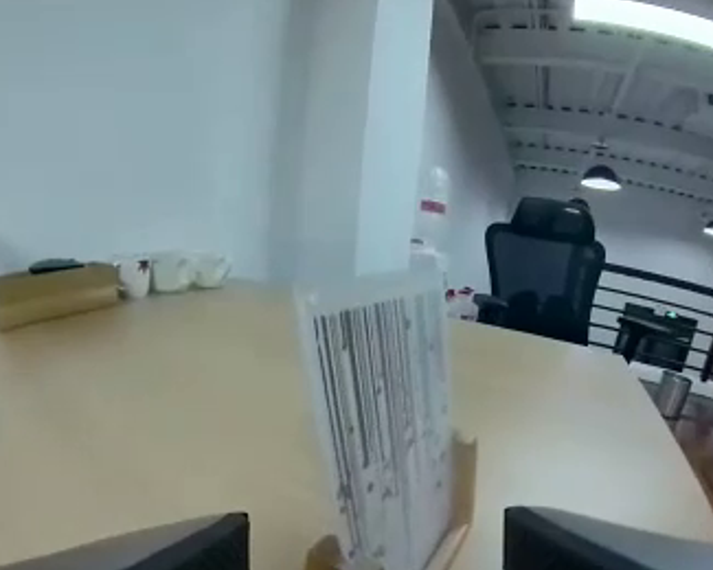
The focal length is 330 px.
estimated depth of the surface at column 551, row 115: 3824 millimeters
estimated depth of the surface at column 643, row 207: 3743 millimeters
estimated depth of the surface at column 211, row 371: 338 millimeters
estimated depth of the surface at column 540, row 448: 229 millimeters
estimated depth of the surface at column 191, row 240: 854 millimeters
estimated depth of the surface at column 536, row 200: 1247 millimeters
